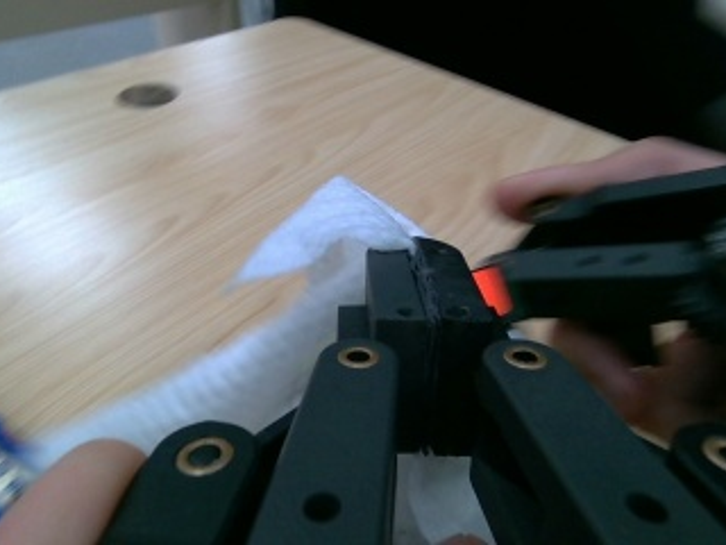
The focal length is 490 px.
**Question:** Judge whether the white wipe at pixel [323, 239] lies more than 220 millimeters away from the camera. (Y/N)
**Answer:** N.

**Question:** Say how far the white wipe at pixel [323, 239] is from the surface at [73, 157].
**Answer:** roughly 289 millimeters

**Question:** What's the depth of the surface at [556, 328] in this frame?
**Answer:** 139 millimeters or so.

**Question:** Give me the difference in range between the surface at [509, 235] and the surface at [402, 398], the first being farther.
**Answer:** Around 231 millimeters, I think.

